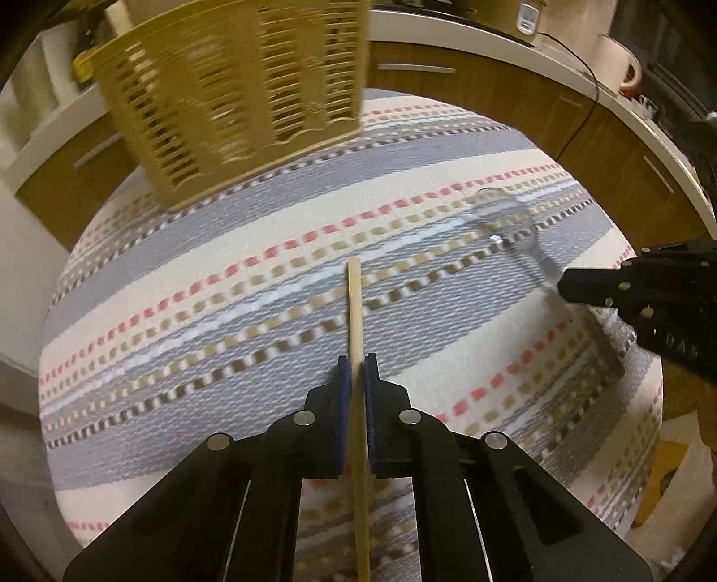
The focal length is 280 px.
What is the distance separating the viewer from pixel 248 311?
139 mm

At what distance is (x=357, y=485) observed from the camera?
10.4 cm

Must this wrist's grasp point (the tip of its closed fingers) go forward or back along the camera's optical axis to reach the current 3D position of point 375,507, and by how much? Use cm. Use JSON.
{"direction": "back", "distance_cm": 3.0}

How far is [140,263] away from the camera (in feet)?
0.49

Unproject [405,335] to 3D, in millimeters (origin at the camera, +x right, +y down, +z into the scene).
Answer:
(24, 20, 138)

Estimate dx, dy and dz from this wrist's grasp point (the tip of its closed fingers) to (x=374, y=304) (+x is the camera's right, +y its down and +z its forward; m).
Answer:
(0.009, -0.031, 0.013)

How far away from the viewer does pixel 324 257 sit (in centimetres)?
15.5

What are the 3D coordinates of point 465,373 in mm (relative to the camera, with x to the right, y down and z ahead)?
(55, 39, 130)

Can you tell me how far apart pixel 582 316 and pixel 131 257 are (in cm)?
32.8

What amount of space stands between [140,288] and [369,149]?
0.20m

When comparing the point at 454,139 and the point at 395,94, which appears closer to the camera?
the point at 454,139

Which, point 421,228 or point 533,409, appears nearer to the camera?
point 533,409

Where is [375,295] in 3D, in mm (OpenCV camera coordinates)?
(9, -1, 146)

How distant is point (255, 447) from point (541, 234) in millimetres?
220

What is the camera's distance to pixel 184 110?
0.11m

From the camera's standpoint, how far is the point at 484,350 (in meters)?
0.14

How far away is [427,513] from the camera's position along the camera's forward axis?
0.146 feet

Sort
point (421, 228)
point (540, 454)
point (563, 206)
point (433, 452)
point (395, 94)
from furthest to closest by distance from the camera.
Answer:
point (395, 94), point (563, 206), point (421, 228), point (540, 454), point (433, 452)

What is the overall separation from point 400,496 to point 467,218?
0.564 feet

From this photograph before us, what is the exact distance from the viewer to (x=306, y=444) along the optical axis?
0.07 metres

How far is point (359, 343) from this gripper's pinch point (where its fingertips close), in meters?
0.01

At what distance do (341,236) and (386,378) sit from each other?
0.281 ft

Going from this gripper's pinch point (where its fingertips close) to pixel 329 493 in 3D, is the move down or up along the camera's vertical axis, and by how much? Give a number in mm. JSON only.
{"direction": "down", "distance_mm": 56}

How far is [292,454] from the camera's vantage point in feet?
0.21

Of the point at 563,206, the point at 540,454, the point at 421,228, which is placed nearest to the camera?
the point at 540,454

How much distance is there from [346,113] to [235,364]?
0.20 metres

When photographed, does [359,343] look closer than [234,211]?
Yes
